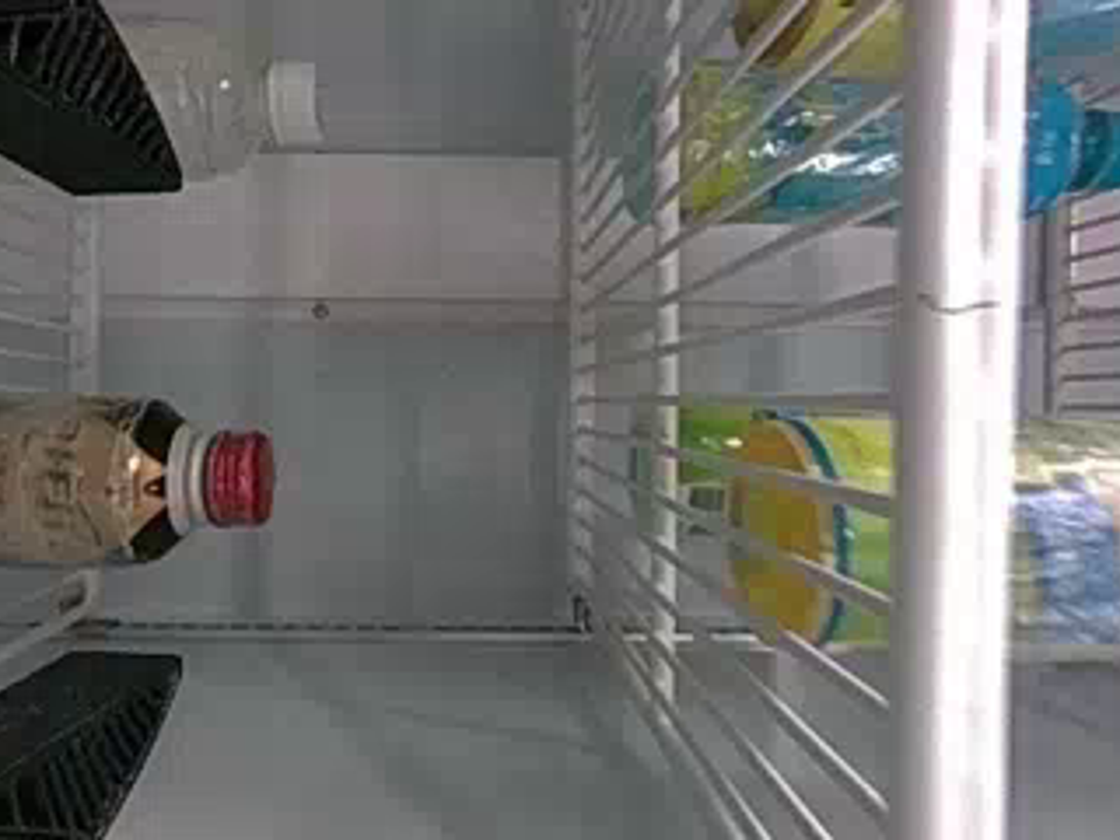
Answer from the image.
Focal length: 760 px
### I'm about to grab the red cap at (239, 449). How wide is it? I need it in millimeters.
27 mm.

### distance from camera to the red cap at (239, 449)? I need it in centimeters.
28.5 cm.

